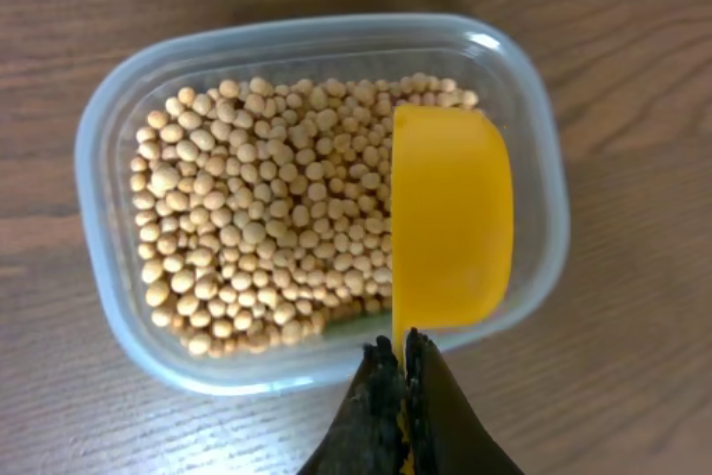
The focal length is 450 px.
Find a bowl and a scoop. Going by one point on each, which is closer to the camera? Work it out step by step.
Bowl: pixel (372, 46), depth ≈ 16.1 cm
Scoop: pixel (453, 187), depth ≈ 10.3 cm
Comparison: 10.3 < 16.1
Answer: scoop
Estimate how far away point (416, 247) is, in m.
0.101
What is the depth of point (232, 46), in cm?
14.5
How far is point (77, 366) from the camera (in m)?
0.195
